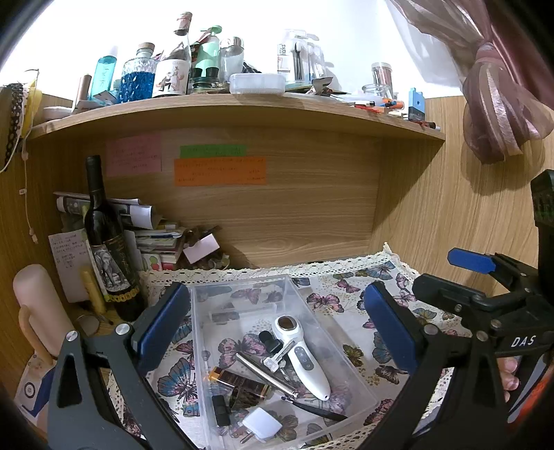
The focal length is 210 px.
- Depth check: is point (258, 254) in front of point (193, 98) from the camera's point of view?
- No
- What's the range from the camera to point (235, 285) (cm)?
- 31.8 cm
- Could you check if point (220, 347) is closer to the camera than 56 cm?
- Yes
